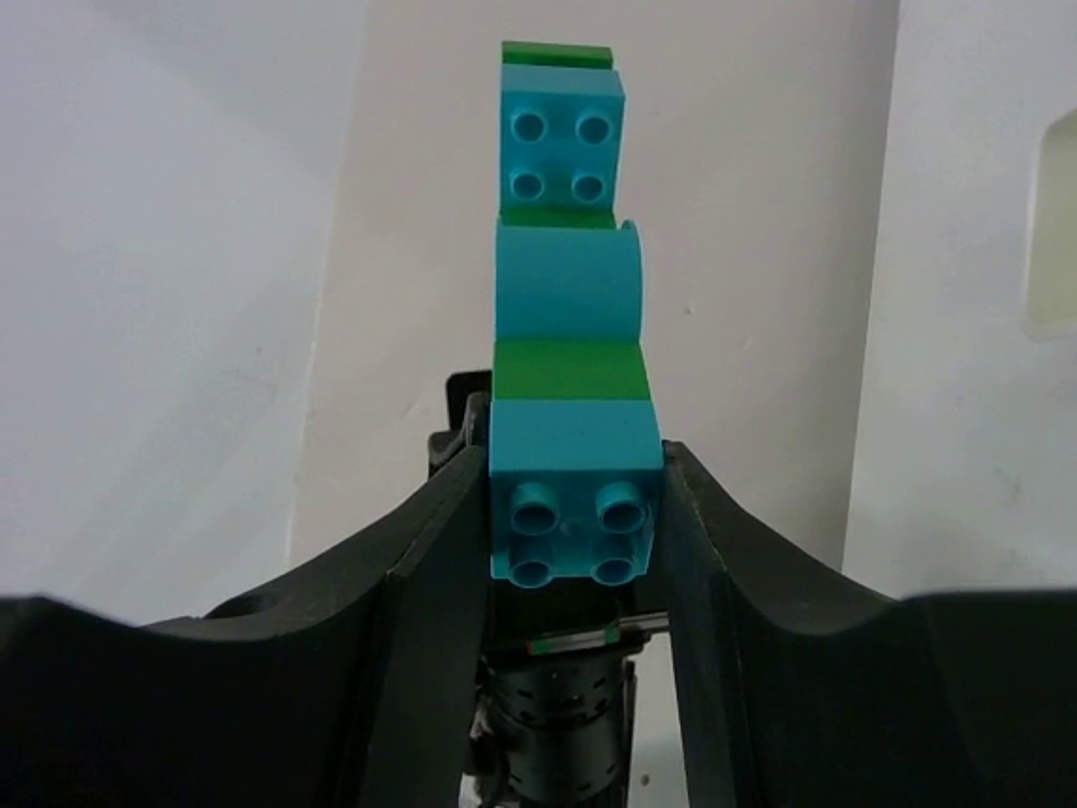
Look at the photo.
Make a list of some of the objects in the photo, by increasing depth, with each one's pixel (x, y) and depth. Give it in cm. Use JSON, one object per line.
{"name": "green block", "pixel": [521, 369], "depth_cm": 15.1}
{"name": "green block", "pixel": [534, 217], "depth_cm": 17.6}

